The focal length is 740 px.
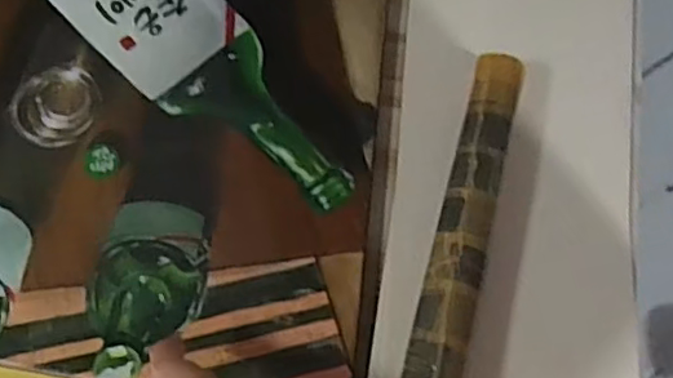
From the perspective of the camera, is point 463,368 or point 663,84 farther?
point 663,84

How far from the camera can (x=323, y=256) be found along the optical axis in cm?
62.9

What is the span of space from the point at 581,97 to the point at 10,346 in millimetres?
552

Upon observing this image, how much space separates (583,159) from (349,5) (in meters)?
0.253

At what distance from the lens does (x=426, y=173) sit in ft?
2.178

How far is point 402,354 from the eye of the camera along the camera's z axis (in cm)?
59.8

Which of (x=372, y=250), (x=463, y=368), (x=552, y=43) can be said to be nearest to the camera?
(x=463, y=368)

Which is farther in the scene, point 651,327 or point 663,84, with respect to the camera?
point 663,84

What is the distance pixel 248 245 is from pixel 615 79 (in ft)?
1.254

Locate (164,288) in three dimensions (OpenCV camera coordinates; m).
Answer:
(-0.144, 0.082, 0.607)

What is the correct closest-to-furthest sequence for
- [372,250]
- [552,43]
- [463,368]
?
[463,368], [372,250], [552,43]

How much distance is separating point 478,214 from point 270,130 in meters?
0.192

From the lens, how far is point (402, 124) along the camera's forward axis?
2.278 ft

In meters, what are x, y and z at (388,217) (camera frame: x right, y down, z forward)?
(0.042, 0.023, 0.661)

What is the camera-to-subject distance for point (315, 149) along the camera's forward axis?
2.188ft

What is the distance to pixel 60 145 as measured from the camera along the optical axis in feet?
2.088

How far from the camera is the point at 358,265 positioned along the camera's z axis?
0.633 meters

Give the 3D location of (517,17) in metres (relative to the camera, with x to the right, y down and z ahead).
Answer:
(0.171, -0.167, 0.735)

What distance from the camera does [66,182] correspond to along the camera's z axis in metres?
0.625

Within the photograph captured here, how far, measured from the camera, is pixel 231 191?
0.644 m

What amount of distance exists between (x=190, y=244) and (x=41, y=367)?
0.154 m

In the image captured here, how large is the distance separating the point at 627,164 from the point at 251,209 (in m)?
0.337

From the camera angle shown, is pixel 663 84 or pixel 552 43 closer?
pixel 552 43
